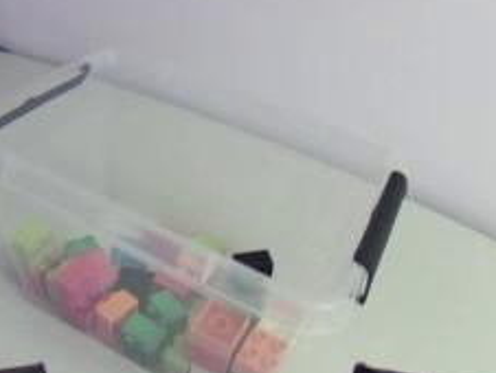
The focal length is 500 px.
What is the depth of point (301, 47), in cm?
58.9
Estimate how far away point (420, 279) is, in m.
0.512
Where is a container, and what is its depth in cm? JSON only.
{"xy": [194, 209], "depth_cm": 46.1}
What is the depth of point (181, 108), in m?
0.415
